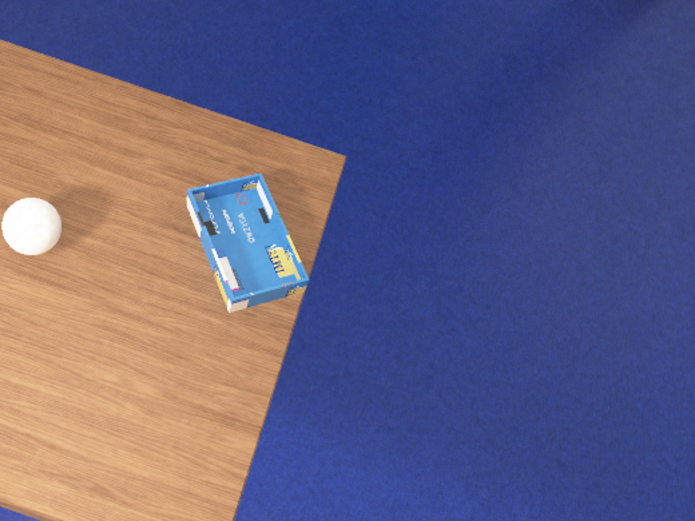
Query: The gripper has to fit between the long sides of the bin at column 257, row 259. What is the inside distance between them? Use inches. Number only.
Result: 4
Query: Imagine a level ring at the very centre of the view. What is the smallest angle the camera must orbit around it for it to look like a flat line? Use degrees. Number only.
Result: 56
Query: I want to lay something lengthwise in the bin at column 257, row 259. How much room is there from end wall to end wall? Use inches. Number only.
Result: 6
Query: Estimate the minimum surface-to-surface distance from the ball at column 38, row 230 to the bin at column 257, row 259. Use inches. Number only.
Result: 6
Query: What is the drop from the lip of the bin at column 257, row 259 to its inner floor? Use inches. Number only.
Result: 1
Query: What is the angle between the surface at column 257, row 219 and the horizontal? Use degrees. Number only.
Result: 0
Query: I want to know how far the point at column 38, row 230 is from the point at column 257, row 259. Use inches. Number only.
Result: 10
